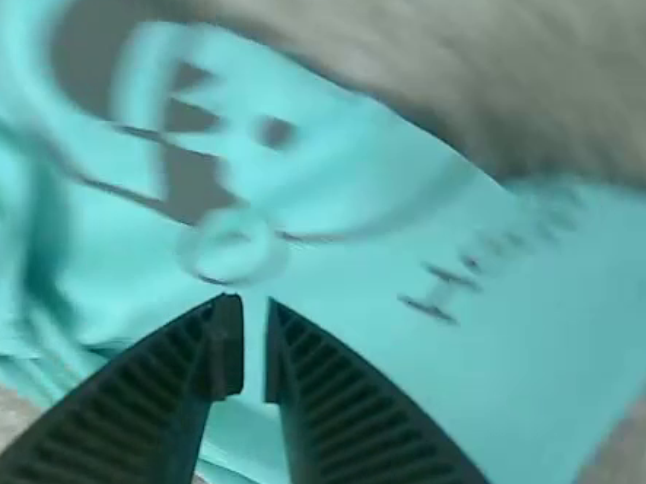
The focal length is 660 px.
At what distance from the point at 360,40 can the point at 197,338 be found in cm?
10.0

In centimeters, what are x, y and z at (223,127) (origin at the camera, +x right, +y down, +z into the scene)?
(-2.9, -3.3, 18.9)

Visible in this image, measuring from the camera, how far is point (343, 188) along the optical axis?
0.196 metres

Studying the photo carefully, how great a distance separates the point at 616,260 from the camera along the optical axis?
0.207 m

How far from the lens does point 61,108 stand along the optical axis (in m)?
0.186

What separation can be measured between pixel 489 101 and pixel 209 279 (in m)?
0.098

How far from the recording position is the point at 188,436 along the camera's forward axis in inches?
4.12

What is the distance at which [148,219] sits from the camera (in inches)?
7.86

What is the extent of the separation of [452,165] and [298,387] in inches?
4.18

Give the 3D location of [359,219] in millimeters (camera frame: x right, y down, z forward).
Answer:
(11, -7, 200)

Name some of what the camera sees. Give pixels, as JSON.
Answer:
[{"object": "teal shirt", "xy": [420, 225]}]

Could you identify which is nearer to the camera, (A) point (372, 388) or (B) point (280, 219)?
(A) point (372, 388)

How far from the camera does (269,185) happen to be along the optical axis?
0.646 feet

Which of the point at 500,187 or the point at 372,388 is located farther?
the point at 500,187

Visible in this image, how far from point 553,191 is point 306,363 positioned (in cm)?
11.7

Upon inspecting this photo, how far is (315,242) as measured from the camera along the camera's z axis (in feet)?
0.667

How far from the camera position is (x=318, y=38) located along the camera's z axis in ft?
0.581
